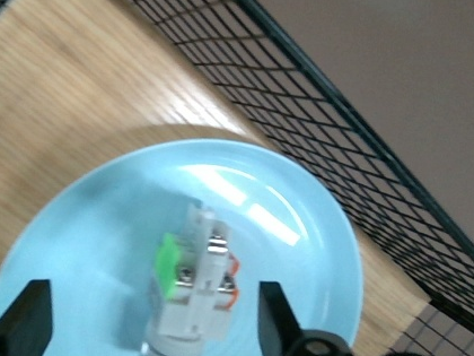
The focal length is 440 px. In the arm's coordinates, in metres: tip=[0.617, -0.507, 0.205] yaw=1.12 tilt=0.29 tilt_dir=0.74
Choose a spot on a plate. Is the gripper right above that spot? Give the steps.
Plate: at (94, 239)
Spot straight below the gripper: (148, 297)
Offset right in the picture ≈ -0.018 m
Offset up in the picture ≈ 0.015 m
Picture right, in the arm's axes = (cos(yaw), sin(yaw)) = (cos(1.12), sin(1.12)) = (0.436, 0.900)
Picture up, in the arm's axes = (-sin(yaw), cos(yaw)) = (-0.900, 0.436)
Move = offset right × picture right + offset up × picture up = -0.018 × (0.436, 0.900) + 0.015 × (-0.900, 0.436) = (-0.021, -0.010) m
New position = tip + move = (0.617, -0.507) + (-0.021, -0.010) = (0.596, -0.517) m
Length of the move = √((-0.021)² + (-0.010)²) = 0.023 m
Lined up (within 0.02 m)? 0.023 ≥ 0.02, so no
